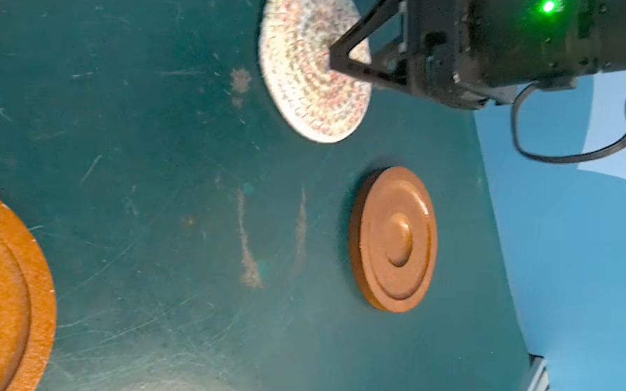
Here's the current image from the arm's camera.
Please tell me the depth of the surface at (449, 291) as seen from the camera. A rough figure will do. Don't use digits.
Four hundred forty-seven millimetres.
What's the range from the camera to the surface at (478, 122)? A rough figure will do. Don't use digits.
Five hundred five millimetres.
Which has the lower depth value, the surface at (95, 81) or the surface at (410, 257)?
The surface at (95, 81).
